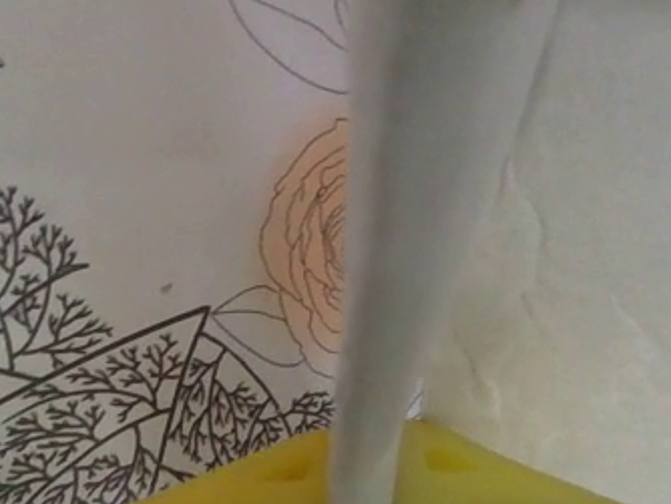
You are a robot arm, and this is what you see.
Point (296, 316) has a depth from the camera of 11.8 cm.
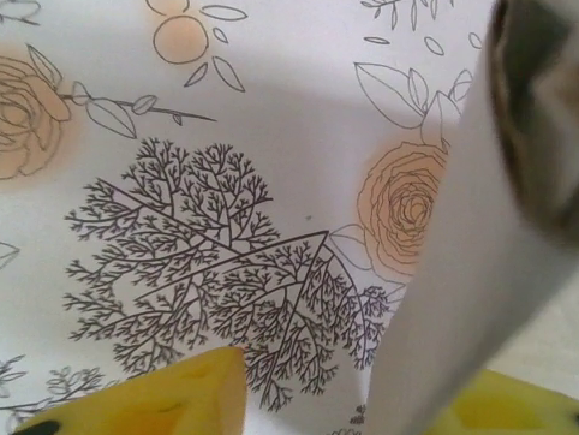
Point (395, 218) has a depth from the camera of 13.1 cm.
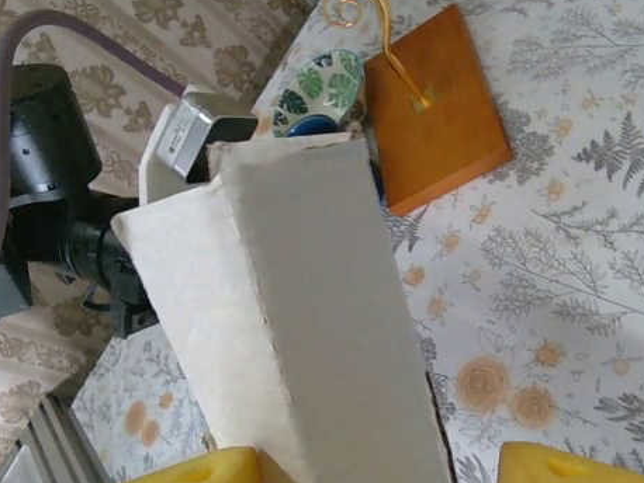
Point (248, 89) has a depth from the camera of 85.7 cm.
